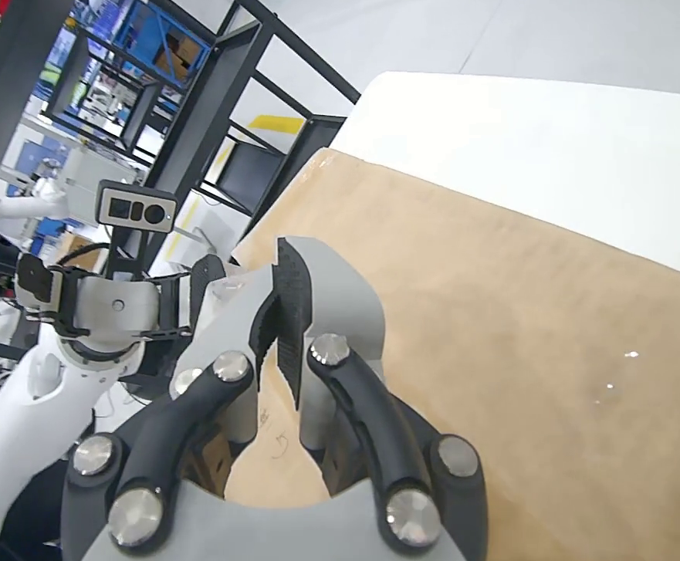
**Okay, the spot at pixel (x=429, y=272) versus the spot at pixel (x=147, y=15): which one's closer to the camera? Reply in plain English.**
The spot at pixel (x=429, y=272) is closer to the camera.

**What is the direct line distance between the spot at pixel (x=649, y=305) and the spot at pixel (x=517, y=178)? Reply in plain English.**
roughly 10.3 inches

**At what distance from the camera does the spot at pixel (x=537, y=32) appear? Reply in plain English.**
It's about 42.4 inches away.

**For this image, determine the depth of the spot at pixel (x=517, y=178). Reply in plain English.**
14.0 inches.

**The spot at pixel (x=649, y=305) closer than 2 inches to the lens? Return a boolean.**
False

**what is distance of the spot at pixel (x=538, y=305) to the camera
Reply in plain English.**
It's roughly 5.6 inches from the lens.

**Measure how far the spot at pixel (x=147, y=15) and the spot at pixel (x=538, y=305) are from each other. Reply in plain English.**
About 160.4 inches apart.

